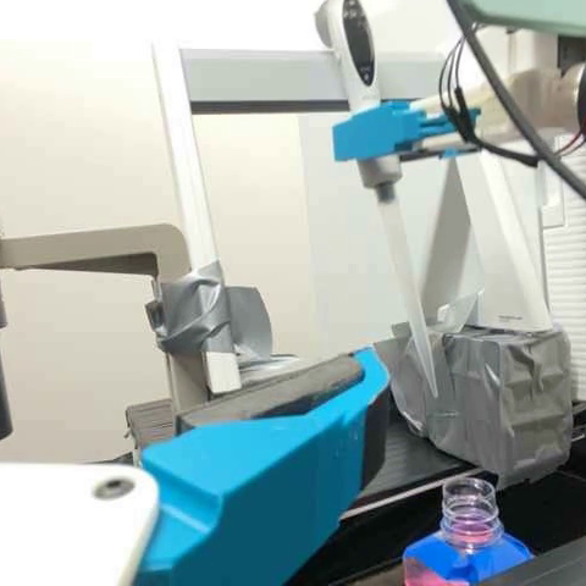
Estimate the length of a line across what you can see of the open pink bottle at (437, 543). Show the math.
Real span ~ 7.4 cm
Endpoints: (403, 559), (498, 516)
Apparent span = sqrt((498 - 403)**2 + (559 - 516)**2) = 104 px
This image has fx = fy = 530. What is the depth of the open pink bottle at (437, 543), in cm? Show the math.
Depth = focal length * real span / apparent span = 530 * 7.4 / 104 = 37.7 cm
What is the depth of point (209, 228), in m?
0.39
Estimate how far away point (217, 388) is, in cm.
35.8
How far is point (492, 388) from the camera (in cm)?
44.9
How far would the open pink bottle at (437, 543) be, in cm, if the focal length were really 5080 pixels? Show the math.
Depth = focal length * real span / apparent span = 5080 * 7.4 / 104 = 361.5 cm
